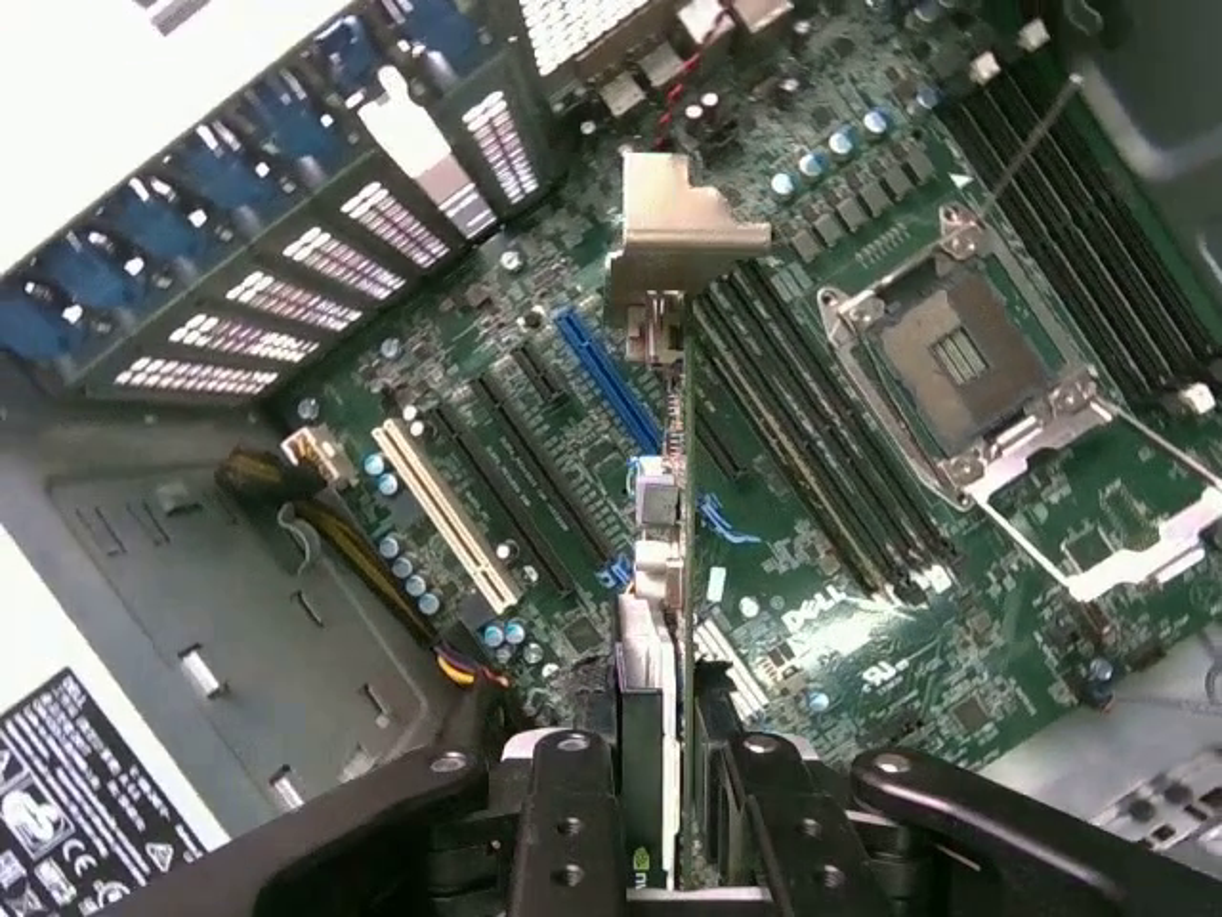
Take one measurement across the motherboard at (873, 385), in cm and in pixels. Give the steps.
Physical size ≈ 30.7 cm
Edges: (487, 657), (1139, 199)
Size in pixels = √((1139 − 487)² + (657 − 199)²) = 797 px
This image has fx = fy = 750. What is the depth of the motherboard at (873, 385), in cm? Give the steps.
Distance from the camera = focal length × physical size / size in pixels = 750 × 30.7 / 797 = 28.9 cm
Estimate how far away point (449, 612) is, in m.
0.301
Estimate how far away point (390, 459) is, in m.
0.286
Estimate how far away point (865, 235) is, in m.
0.287
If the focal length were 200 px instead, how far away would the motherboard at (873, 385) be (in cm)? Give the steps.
Distance from the camera = focal length × physical size / size in pixels = 200 × 30.7 / 797 = 7.7 cm
